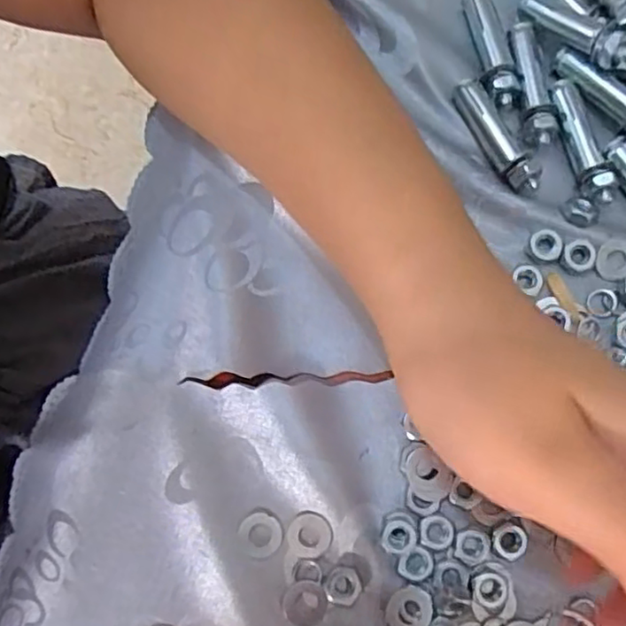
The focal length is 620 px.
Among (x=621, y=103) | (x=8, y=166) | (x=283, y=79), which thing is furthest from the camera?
(x=8, y=166)

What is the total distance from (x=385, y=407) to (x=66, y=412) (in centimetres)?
13.2

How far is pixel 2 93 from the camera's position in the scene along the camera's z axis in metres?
1.16

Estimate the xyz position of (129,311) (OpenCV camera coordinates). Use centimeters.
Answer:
(-7.5, 0.0, 26.4)

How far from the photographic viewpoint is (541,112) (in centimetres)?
25.8

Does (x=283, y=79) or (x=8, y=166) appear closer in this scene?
(x=283, y=79)

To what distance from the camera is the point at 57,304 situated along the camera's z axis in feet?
1.37

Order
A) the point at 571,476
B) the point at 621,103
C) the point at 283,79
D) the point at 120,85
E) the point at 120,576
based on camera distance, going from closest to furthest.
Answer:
the point at 571,476 < the point at 283,79 < the point at 120,576 < the point at 621,103 < the point at 120,85

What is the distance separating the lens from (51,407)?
272 millimetres

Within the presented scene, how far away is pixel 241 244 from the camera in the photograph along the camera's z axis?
0.26m

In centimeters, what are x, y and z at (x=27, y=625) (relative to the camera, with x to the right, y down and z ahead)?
(-10.6, 11.6, 23.0)

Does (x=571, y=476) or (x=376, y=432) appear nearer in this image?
(x=571, y=476)

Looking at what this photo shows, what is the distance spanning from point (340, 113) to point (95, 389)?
0.14 m

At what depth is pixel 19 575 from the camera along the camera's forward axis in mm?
241

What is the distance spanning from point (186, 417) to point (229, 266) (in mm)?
63

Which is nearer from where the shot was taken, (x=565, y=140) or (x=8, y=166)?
(x=565, y=140)

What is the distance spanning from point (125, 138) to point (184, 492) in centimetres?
103.1

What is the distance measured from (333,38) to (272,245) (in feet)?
0.27

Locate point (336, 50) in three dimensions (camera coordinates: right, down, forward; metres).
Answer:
(0.008, -0.086, 0.215)

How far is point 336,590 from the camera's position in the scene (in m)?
0.22

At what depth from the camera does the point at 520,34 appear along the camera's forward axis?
0.27 metres

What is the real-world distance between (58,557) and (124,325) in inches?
3.64

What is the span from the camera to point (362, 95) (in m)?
0.20
